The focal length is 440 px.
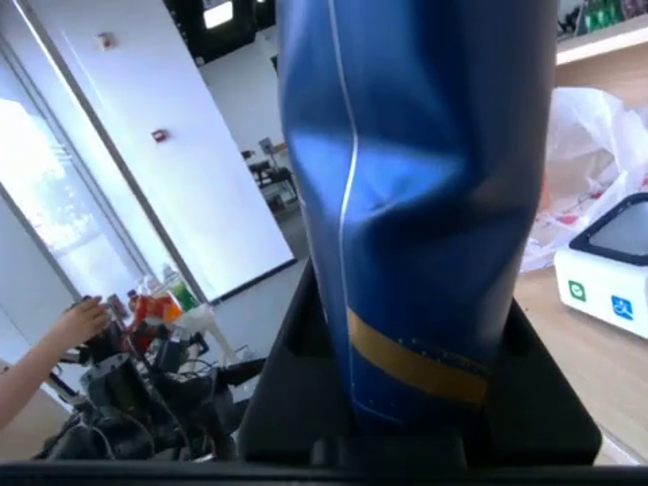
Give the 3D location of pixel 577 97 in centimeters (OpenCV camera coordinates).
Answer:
(34.8, -20.0, 57.7)

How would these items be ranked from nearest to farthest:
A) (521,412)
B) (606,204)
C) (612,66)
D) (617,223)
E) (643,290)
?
(521,412) → (643,290) → (617,223) → (606,204) → (612,66)

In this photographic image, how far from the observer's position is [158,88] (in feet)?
11.796

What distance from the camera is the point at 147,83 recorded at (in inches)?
141.31

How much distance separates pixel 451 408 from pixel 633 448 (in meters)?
0.279

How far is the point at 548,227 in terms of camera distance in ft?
1.852

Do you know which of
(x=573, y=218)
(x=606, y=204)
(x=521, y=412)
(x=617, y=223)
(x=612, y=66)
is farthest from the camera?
(x=612, y=66)

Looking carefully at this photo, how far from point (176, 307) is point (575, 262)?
1361 millimetres

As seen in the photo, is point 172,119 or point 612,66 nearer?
point 612,66

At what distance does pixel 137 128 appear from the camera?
143.60 inches

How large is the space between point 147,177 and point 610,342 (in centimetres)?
381.9

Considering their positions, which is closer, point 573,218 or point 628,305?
point 628,305

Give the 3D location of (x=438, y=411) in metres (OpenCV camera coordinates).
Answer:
(0.017, 0.025, 0.065)

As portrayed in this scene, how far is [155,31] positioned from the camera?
3534 mm

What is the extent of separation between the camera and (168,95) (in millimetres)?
3610

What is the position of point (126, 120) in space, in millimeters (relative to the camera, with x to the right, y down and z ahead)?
(-1557, -967, 3635)

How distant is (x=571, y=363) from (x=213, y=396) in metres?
0.422

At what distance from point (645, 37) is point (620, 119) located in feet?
0.421

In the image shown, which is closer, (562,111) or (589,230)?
(589,230)

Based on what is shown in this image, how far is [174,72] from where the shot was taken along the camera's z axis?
141.15 inches

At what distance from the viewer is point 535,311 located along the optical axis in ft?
1.395

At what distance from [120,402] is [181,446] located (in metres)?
0.090

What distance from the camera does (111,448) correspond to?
1.771ft
